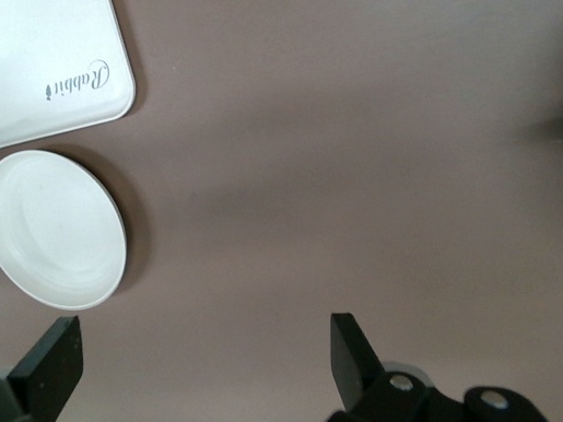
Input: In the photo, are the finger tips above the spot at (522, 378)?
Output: yes
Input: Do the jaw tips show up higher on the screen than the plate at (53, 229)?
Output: no
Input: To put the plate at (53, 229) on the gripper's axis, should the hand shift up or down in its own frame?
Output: down
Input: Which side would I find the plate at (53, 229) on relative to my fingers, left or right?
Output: left
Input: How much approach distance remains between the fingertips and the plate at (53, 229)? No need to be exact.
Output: 14 inches
